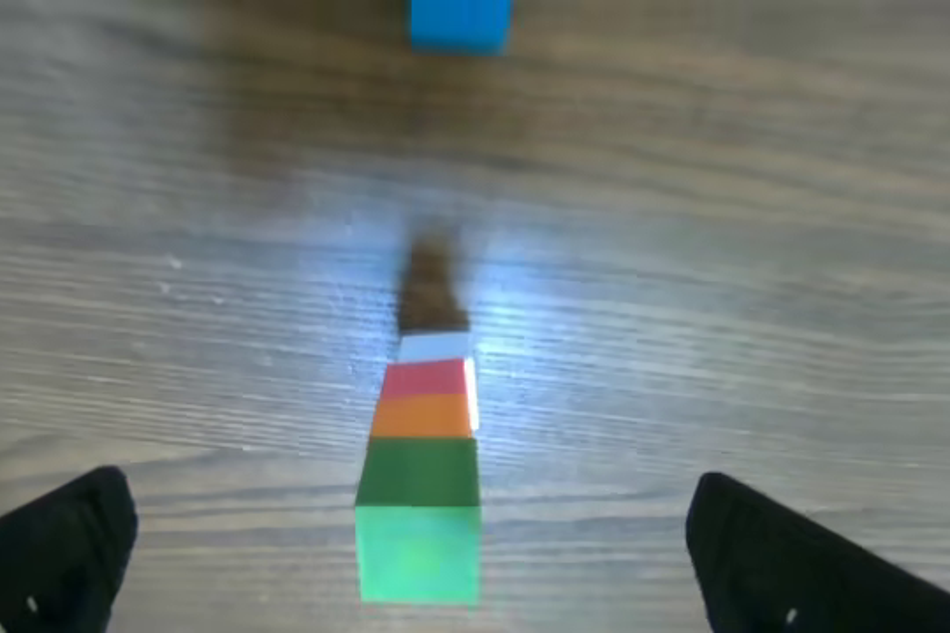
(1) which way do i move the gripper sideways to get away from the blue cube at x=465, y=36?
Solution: left
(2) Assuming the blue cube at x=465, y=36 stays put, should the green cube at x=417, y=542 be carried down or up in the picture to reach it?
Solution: up
